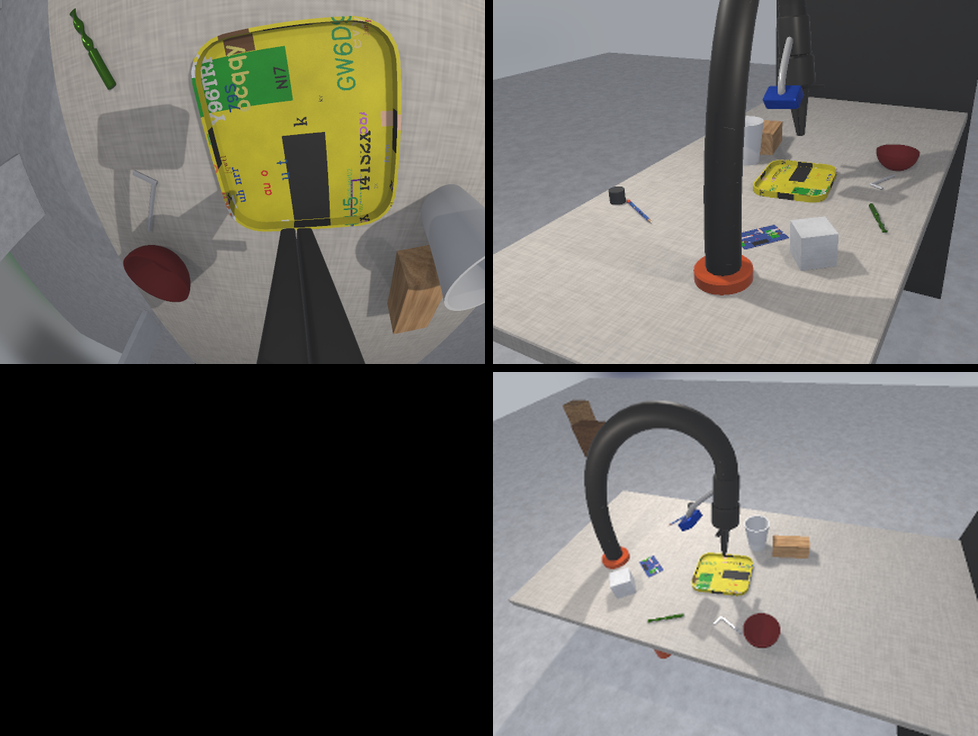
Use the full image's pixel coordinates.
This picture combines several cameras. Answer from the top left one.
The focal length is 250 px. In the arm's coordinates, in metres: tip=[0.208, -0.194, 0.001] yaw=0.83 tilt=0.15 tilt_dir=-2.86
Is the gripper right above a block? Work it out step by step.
Block: pixel (414, 289)
Spot straight below the gripper: (300, 152)
Error right in the image ≈ 0.124 m
Error up in the image ≈ -0.122 m
Image right, in the arm's axes = (cos(yaw), sin(yaw)) = (cos(0.83), sin(0.83)) = (0.675, 0.738)
Image up, in the arm's axes = (-sin(yaw), cos(yaw)) = (-0.738, 0.675)
Move = error right × image right + error up × image up = 0.124 × (0.675, 0.738) + (-0.122) × (-0.738, 0.675) = (0.174, 0.009) m
Goal = tip + move = (0.208, -0.194) + (0.174, 0.009) = (0.382, -0.185) m
Distance to move = √(0.174² + 0.009²) = 0.174 m
Lined up (within 0.02 m)? 0.174 ≥ 0.02, so no
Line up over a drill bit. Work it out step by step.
Drill bit: pixel (93, 52)
Spot straight below the gripper: (300, 152)
Error right in the image ≈ -0.188 m
Error up in the image ≈ 0.106 m
Image right, in the arm's axes = (cos(yaw), sin(yaw)) = (cos(0.83), sin(0.83)) = (0.675, 0.738)
Image up, in the arm's axes = (-sin(yaw), cos(yaw)) = (-0.738, 0.675)
Move = error right × image right + error up × image up = -0.188 × (0.675, 0.738) + 0.106 × (-0.738, 0.675) = (-0.205, -0.067) m
Goal = tip + move = (0.208, -0.194) + (-0.205, -0.067) = (0.003, -0.261) m
Distance to move = √((-0.205)² + (-0.067)²) = 0.216 m
Lined up before the move (within 0.02 m)? 0.216 ≥ 0.02, so no
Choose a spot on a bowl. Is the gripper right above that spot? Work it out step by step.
Bowl: pixel (158, 274)
Spot straight below the gripper: (300, 152)
Error right in the image ≈ -0.192 m
Error up in the image ≈ -0.183 m
Image right, in the arm's axes = (cos(yaw), sin(yaw)) = (cos(0.83), sin(0.83)) = (0.675, 0.738)
Image up, in the arm's axes = (-sin(yaw), cos(yaw)) = (-0.738, 0.675)
Move = error right × image right + error up × image up = -0.192 × (0.675, 0.738) + (-0.183) × (-0.738, 0.675) = (0.005, -0.265) m
Goal = tip + move = (0.208, -0.194) + (0.005, -0.265) = (0.213, -0.459) m
Distance to move = √(0.005² + (-0.265)²) = 0.265 m
Lined up (within 0.02 m)? 0.265 ≥ 0.02, so no
